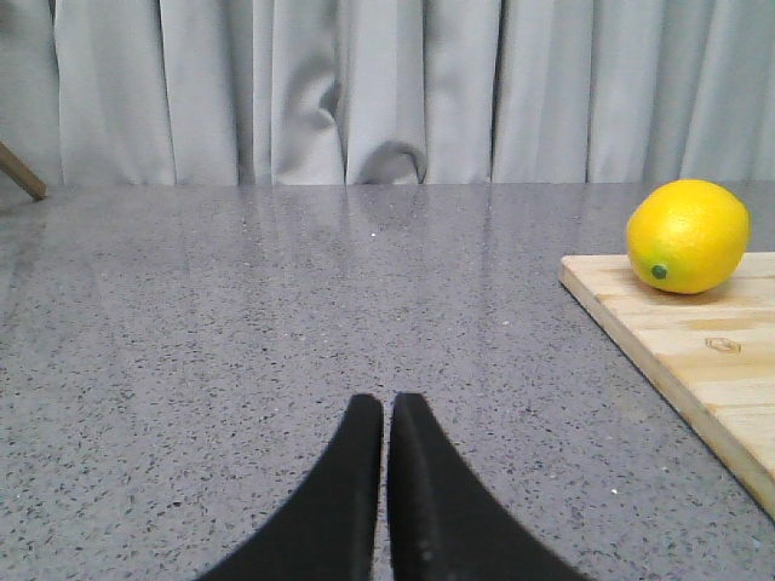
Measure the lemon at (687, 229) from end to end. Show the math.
Real size: about 7.2 cm
Edge pixels: (687, 179), (687, 293)
Size in pixels = 293 - 179 = 114 px
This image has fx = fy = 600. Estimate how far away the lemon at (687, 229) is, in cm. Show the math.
Depth = focal length * real size / size in pixels = 600 * 7.2 / 114 = 37.9 cm
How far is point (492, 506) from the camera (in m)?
0.08
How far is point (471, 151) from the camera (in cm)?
73.5
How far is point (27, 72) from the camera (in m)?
0.67
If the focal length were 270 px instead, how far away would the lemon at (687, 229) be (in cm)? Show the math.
Depth = focal length * real size / size in pixels = 270 * 7.2 / 114 = 17.1 cm
